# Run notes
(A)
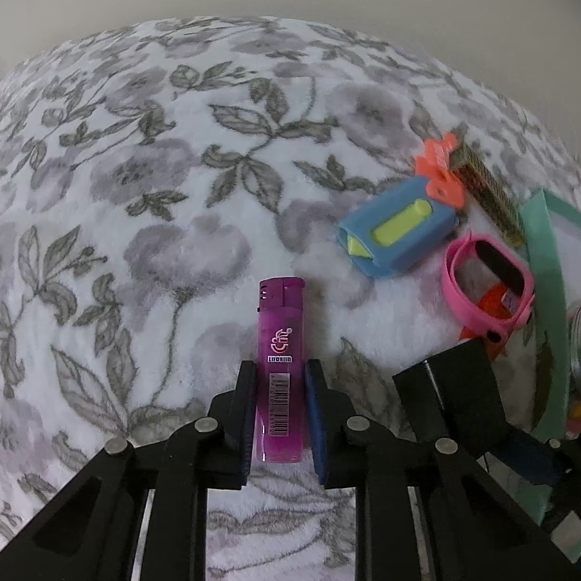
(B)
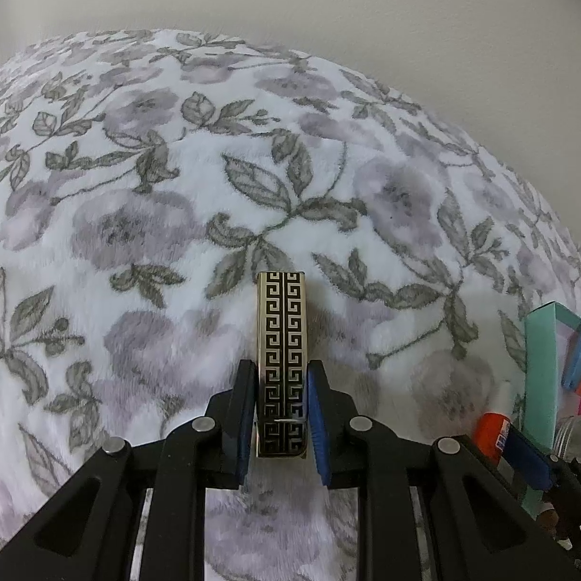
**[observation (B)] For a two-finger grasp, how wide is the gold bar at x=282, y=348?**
Roughly 20 mm.

